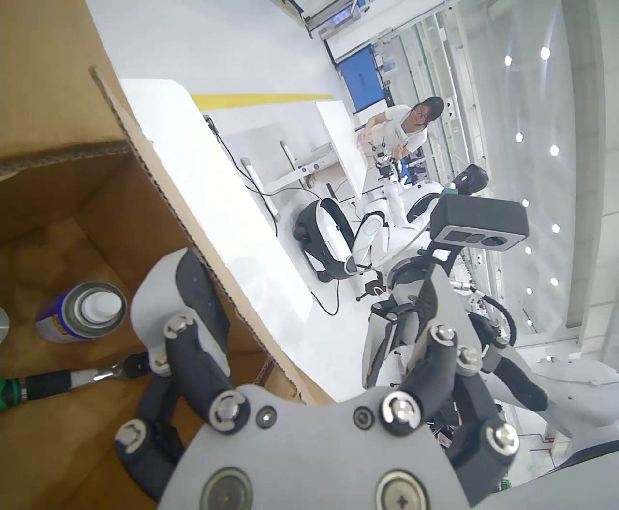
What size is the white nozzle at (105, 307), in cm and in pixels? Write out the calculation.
Actual size ≈ 2.6 cm
Edges: (81, 307), (121, 307)
Apparent size = 121 − 81 = 40 px
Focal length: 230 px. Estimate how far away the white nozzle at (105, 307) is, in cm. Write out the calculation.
Distance from the camera = focal length × actual size ÷ apparent size = 230 × 2.6 ÷ 40 = 14.9 cm
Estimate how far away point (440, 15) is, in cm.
459.2
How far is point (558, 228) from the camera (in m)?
5.096
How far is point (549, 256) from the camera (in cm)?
554.0
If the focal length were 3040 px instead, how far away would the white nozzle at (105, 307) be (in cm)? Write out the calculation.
Distance from the camera = focal length × actual size ÷ apparent size = 3040 × 2.6 ÷ 40 = 197.6 cm
